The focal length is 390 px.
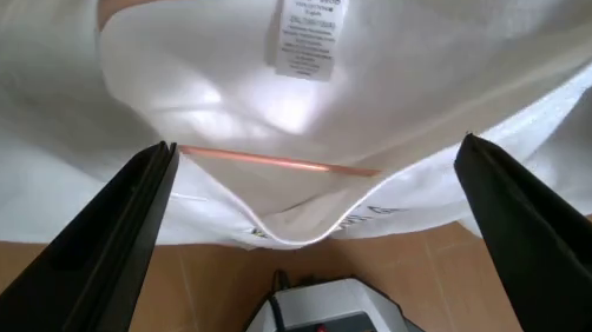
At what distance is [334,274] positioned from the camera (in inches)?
51.55

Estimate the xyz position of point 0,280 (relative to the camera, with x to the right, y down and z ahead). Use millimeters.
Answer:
(-975, 380, 1233)

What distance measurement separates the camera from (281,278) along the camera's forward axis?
1096mm

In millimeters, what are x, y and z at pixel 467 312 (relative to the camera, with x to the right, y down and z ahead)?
(583, 500, 1310)

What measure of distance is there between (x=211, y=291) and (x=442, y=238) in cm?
82.1

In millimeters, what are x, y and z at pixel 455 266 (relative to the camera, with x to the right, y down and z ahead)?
(556, 352, 1344)

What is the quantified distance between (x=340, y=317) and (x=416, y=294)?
397 millimetres

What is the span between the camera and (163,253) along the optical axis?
1.294 metres

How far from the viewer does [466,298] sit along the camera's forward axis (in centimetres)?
132.0

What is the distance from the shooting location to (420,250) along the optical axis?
1351 millimetres

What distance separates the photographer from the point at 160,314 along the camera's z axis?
1246 mm

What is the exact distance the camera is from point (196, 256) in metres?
1.302

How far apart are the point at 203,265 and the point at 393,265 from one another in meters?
0.652

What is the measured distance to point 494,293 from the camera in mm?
1325

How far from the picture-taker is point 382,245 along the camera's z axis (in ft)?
4.406
